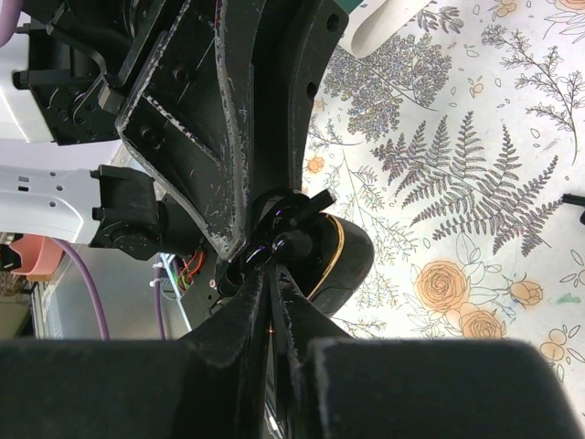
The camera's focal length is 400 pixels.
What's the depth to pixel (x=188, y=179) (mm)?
163 mm.
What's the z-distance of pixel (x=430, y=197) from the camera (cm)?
33.1 cm.
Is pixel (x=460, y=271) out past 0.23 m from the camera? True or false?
True.
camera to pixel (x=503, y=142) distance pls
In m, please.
0.303 m.
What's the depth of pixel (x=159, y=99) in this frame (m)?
0.166 m.
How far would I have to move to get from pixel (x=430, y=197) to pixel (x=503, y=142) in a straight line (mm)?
66 mm.
